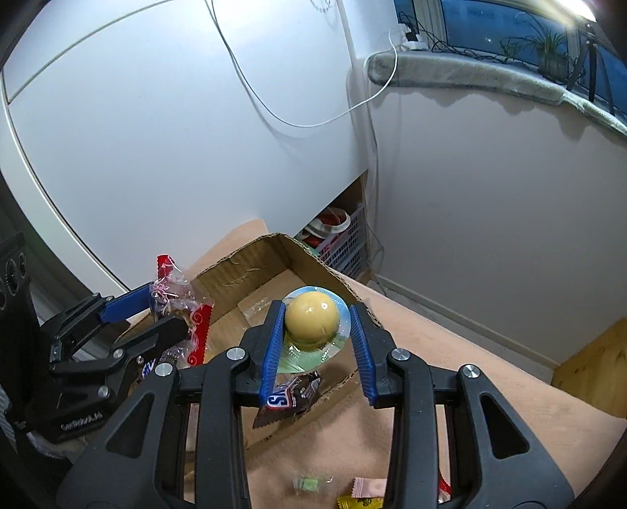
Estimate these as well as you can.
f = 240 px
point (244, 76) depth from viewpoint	29.3 cm
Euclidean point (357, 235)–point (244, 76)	61.2 cm
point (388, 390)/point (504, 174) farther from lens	Point (504, 174)
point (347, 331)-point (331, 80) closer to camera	Point (347, 331)
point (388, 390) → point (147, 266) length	36.0 cm
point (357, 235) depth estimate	80.5 cm
